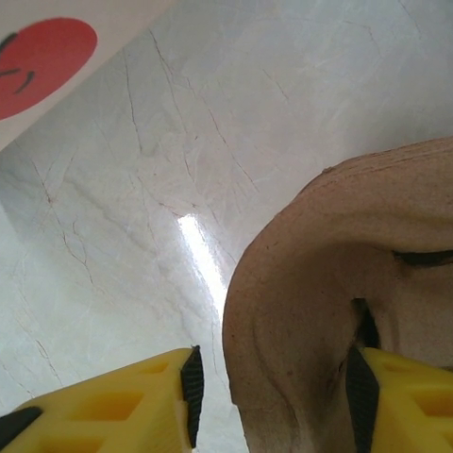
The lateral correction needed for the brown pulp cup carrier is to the right.
